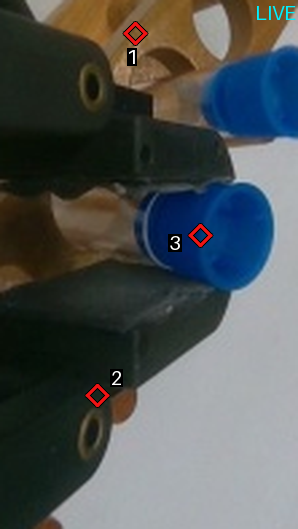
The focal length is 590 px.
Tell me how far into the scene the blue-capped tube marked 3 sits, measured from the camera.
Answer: 0.083 m
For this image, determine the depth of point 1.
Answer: 0.125 m
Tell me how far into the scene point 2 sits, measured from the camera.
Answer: 0.075 m
